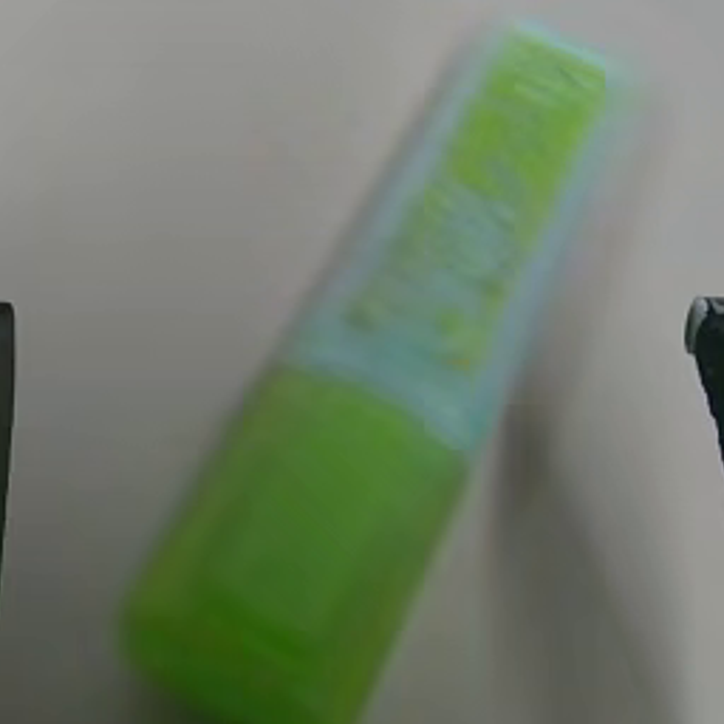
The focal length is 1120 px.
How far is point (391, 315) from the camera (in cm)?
14.0
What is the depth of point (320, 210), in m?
0.158
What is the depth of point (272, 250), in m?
0.152
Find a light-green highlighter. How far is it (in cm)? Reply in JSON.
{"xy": [264, 612], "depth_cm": 11.0}
